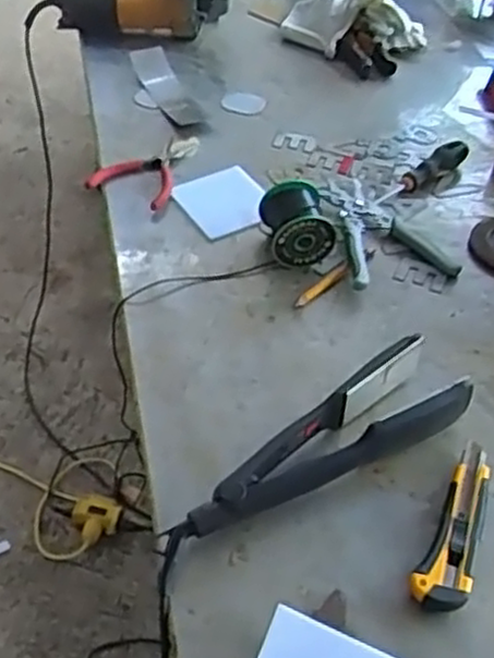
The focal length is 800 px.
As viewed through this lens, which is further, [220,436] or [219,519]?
[220,436]

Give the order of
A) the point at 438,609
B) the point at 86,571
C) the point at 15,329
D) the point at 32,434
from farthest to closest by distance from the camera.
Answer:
the point at 15,329, the point at 32,434, the point at 86,571, the point at 438,609

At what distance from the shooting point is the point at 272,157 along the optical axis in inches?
41.17

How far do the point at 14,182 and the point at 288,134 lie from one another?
1277 millimetres

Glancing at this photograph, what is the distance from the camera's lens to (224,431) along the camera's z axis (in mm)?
729

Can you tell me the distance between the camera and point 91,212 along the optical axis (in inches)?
79.33

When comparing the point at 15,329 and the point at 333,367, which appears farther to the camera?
the point at 15,329

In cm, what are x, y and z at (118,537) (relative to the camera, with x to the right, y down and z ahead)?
(-23.4, 37.8, 147.3)

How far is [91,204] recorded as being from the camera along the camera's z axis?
203.6 centimetres

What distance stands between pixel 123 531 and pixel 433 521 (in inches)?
35.96

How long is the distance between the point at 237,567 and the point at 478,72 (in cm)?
96.4

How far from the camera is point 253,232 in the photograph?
3.025 feet

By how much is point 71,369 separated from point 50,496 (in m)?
0.324

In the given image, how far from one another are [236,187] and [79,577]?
81.8cm

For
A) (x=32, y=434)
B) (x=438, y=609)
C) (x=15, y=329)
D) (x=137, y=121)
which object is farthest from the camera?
(x=15, y=329)

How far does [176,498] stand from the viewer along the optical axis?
659 mm

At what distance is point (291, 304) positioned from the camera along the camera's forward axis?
84.8cm

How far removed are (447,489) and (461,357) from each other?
0.167 meters

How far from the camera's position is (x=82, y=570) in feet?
4.733

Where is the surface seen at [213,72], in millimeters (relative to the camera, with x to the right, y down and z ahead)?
(-51, -387, 1189)

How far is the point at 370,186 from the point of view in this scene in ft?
3.273

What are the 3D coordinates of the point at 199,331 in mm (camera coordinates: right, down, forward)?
(-49, 2, 819)
